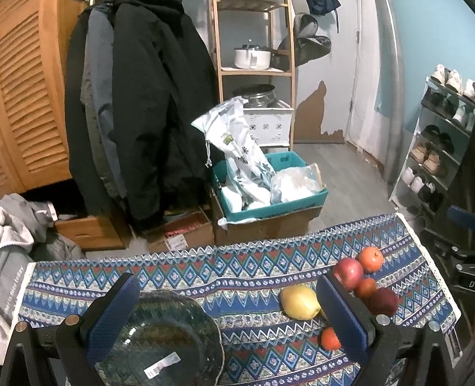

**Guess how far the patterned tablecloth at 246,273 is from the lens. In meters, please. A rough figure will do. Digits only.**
0.42

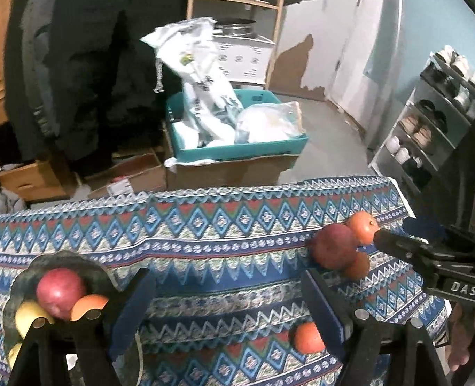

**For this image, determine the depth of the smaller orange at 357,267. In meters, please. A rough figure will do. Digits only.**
0.29

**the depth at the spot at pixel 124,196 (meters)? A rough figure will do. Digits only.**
0.31

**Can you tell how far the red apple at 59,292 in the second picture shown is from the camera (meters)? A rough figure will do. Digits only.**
0.17

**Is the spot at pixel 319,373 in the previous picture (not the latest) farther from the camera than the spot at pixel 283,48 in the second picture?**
no

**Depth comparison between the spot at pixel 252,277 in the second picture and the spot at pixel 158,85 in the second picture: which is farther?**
spot at pixel 158,85 in the second picture

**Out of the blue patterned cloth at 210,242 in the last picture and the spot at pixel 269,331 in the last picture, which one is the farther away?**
blue patterned cloth at 210,242 in the last picture

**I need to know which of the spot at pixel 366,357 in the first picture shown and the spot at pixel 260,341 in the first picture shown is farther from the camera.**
spot at pixel 260,341 in the first picture shown

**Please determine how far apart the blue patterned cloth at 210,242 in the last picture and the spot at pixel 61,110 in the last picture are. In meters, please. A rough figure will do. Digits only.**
0.44

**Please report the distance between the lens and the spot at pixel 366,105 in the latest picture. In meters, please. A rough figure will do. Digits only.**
1.41

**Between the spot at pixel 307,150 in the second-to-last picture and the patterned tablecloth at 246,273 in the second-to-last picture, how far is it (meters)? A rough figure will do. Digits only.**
1.53

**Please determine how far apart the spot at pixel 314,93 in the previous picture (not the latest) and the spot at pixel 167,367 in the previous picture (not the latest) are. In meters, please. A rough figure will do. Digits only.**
1.90

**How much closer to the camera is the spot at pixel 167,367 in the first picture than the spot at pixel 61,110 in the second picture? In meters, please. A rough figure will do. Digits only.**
0.06

